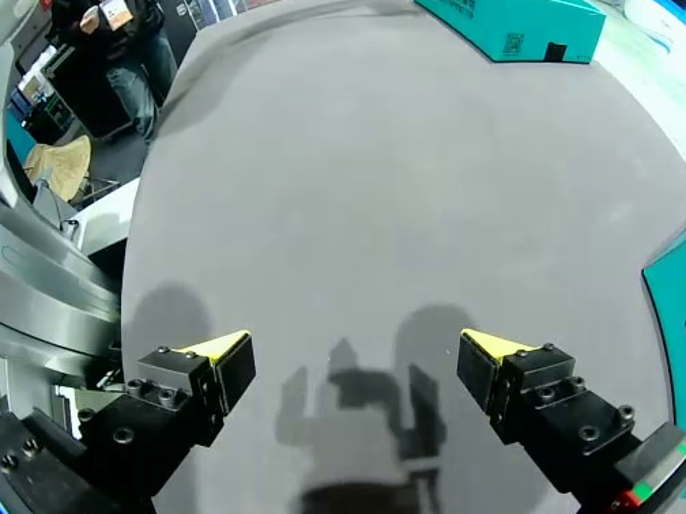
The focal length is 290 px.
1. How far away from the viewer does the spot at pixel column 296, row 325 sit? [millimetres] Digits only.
251
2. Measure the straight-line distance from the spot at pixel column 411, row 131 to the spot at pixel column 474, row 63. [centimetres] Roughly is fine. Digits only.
22
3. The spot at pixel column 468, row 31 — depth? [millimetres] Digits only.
376
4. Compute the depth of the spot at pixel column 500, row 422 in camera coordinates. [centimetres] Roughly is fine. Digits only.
7
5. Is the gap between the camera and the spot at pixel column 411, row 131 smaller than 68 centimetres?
Yes.
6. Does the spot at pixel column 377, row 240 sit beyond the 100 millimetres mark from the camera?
Yes.
